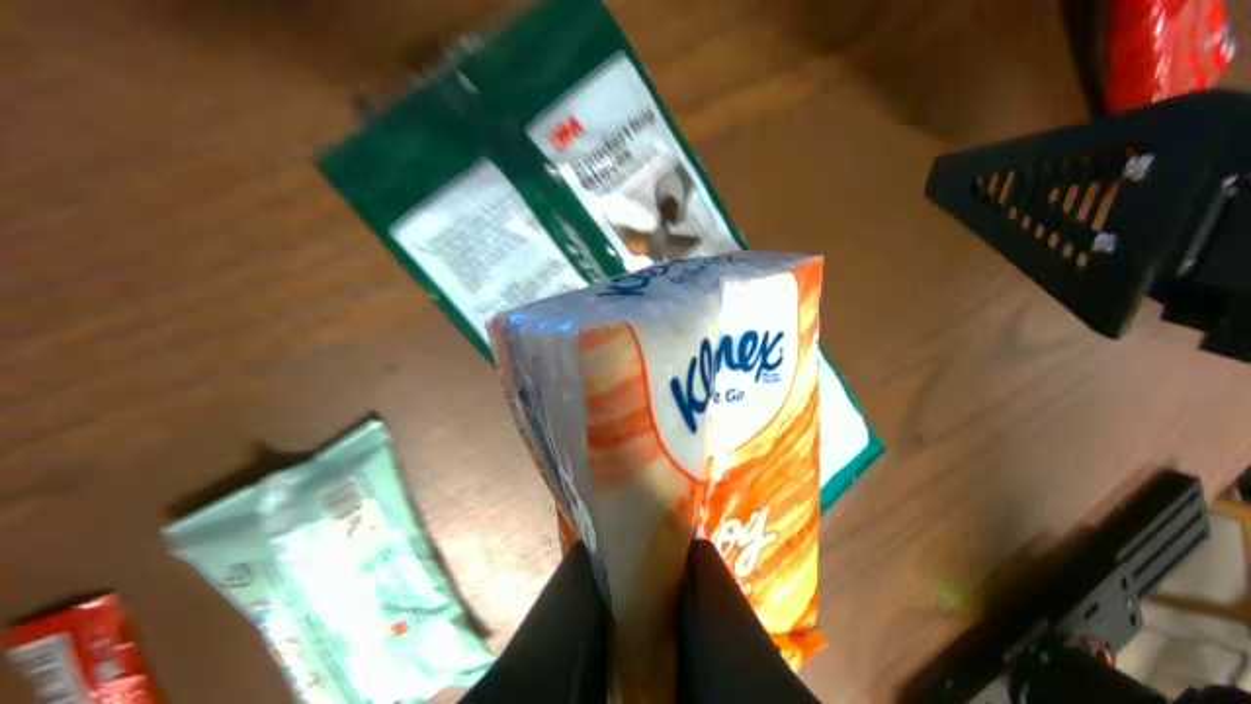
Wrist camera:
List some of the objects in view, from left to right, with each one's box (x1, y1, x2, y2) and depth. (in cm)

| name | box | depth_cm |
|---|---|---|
| small red packet | [6, 594, 160, 704] | 24.1 |
| light green plastic packet | [164, 420, 495, 704] | 25.3 |
| green 3M packet | [319, 0, 884, 508] | 26.6 |

